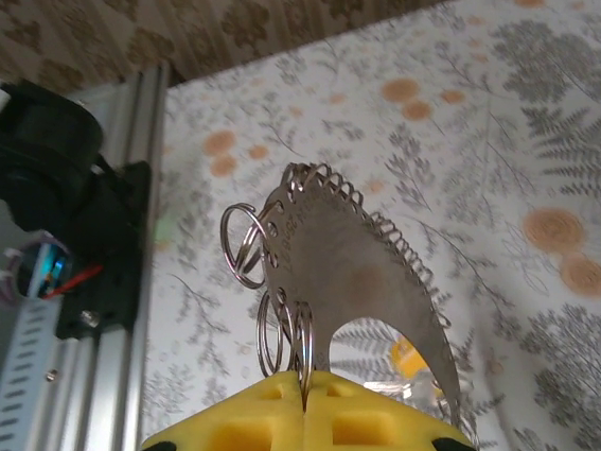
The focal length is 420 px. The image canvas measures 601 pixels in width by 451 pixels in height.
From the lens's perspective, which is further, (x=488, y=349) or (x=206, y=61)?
(x=206, y=61)

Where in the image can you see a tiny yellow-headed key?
(409,354)

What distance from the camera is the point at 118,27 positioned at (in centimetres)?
55.6

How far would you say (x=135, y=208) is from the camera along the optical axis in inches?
16.03

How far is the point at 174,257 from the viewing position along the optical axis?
0.37m

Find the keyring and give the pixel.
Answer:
(353, 261)

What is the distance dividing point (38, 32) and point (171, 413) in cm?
53.1

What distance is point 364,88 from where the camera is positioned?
45.6cm

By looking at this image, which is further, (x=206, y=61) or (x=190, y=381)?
(x=206, y=61)

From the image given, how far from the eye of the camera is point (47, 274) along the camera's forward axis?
0.40m

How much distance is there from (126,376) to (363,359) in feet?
0.59

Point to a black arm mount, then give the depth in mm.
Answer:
(35, 156), 279 mm

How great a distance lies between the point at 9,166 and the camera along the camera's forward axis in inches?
10.91

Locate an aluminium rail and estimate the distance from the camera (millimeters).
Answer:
(107, 376), 315 millimeters

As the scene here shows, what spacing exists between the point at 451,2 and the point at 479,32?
3.17 inches

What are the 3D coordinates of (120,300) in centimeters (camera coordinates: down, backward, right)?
(6.3, -34.3, -15.1)

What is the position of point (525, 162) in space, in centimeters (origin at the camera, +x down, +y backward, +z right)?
(-5.2, -34.5, 18.7)

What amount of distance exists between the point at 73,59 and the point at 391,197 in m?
0.50

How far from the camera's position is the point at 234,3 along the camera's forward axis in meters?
0.56

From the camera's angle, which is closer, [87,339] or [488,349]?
[488,349]

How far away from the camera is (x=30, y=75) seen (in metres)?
0.58
